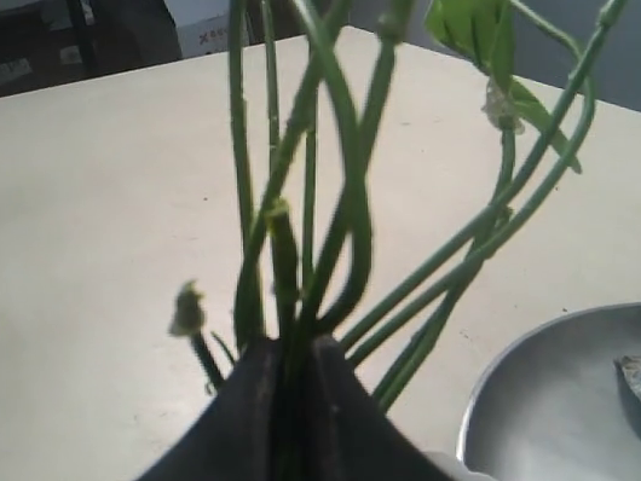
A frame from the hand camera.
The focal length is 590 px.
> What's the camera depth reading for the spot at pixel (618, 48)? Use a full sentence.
The spot at pixel (618, 48) has a depth from the camera of 937 millimetres.
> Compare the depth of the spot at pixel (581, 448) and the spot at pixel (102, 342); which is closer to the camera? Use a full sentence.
The spot at pixel (581, 448) and the spot at pixel (102, 342) differ in depth, and the closer of them is the spot at pixel (581, 448).
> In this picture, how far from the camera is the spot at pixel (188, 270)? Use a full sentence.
From where the picture was taken, the spot at pixel (188, 270) is about 416 millimetres away.
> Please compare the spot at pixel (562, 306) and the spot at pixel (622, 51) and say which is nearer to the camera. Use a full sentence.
Weighing the spot at pixel (562, 306) against the spot at pixel (622, 51) for camera distance, the nearer is the spot at pixel (562, 306).
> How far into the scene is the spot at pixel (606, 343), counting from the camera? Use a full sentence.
Looking through the camera, the spot at pixel (606, 343) is about 329 millimetres away.
